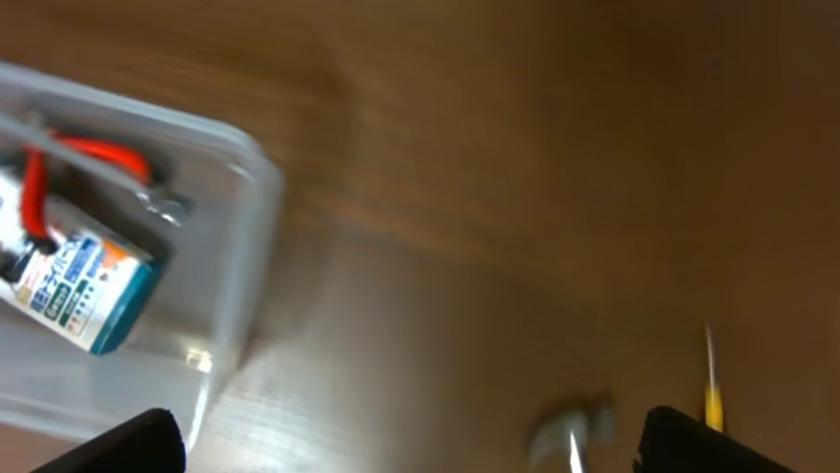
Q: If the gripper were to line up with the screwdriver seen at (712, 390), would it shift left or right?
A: right
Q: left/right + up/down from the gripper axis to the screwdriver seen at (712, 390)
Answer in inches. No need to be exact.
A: 9 inches to the right and 6 inches down.
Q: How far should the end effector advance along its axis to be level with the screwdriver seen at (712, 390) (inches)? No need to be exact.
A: Roughly 9 inches.
